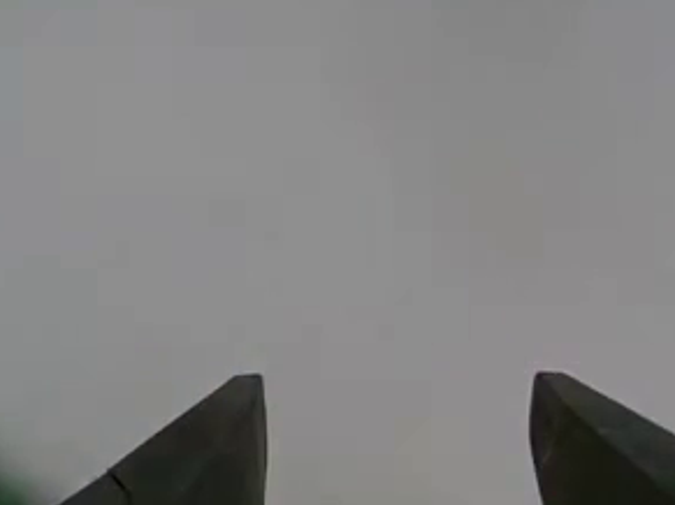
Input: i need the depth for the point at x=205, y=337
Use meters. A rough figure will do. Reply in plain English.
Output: Measured from the camera, the point at x=205, y=337 is 0.28m away.
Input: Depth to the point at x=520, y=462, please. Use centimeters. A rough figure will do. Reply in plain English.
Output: Seen from the camera, the point at x=520, y=462 lies at a depth of 30cm.
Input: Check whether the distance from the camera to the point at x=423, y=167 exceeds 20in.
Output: No
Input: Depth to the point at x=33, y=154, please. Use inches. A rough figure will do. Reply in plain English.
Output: From where the picture was taken, the point at x=33, y=154 is about 11in away.
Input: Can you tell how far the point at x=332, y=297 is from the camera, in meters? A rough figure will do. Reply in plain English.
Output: The z-distance from the camera to the point at x=332, y=297 is 0.29m.
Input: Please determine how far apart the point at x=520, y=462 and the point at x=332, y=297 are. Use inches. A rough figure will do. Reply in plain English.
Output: Going straight from the point at x=520, y=462 to the point at x=332, y=297 covers 4in.
